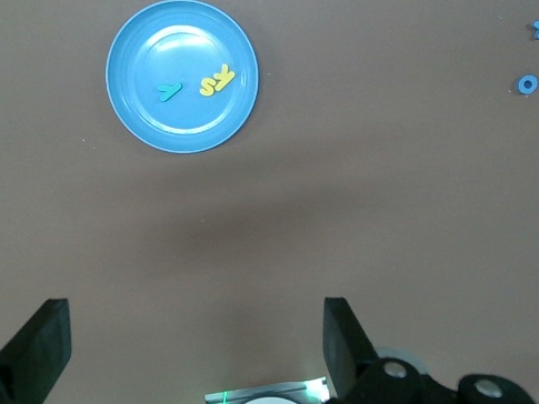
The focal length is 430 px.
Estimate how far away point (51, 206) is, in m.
0.615
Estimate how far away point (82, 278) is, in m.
0.636
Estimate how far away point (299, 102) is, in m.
0.582
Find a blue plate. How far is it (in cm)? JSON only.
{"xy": [181, 64], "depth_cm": 56.9}
